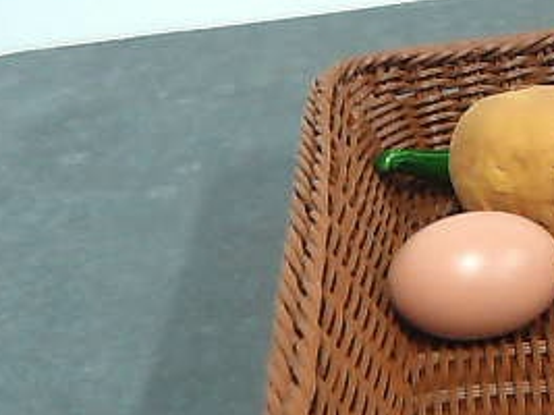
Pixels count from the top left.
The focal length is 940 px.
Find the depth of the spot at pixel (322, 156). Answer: 35.5 centimeters
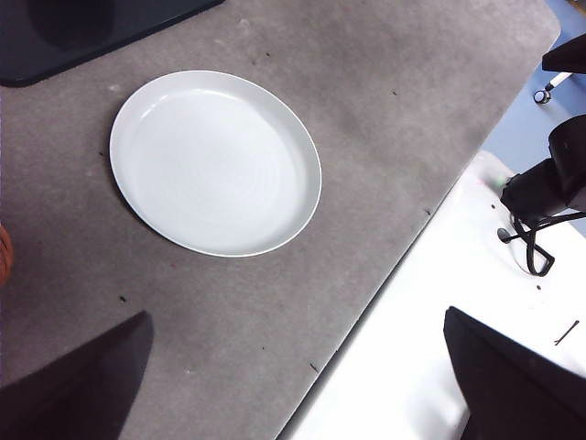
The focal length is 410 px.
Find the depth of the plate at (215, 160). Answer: 38.3 centimeters
